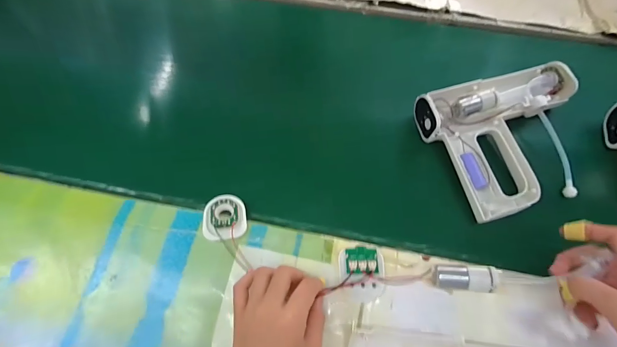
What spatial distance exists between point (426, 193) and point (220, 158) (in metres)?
0.484

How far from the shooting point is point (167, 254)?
35.2 centimetres

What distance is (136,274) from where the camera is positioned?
344mm

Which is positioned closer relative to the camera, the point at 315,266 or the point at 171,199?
the point at 315,266

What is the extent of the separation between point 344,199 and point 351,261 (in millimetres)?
450

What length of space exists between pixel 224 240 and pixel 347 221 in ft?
1.588

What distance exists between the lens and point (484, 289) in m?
0.321

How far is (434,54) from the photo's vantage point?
0.866m

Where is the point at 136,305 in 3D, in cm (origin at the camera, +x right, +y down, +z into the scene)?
(-18.3, 14.0, 33.3)

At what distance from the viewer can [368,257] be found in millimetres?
348

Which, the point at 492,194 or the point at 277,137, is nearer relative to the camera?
the point at 492,194

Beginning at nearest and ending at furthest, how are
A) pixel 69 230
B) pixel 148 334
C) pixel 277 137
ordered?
pixel 148 334 < pixel 69 230 < pixel 277 137

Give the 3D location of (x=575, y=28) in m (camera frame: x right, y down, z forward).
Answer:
(0.436, -0.235, 0.529)

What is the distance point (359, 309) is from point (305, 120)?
1.742ft

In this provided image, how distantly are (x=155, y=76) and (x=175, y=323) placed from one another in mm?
1121

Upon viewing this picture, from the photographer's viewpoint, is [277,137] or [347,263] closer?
[347,263]

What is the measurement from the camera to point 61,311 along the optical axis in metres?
0.334

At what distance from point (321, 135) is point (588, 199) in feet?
1.889

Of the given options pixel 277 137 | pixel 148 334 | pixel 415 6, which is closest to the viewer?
pixel 148 334

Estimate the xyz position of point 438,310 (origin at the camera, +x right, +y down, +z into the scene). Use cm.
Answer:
(13.6, 14.3, 33.3)

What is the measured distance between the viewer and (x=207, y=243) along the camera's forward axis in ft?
1.147

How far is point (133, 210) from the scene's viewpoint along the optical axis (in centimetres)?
37.3

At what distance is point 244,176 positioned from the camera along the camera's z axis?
0.736m
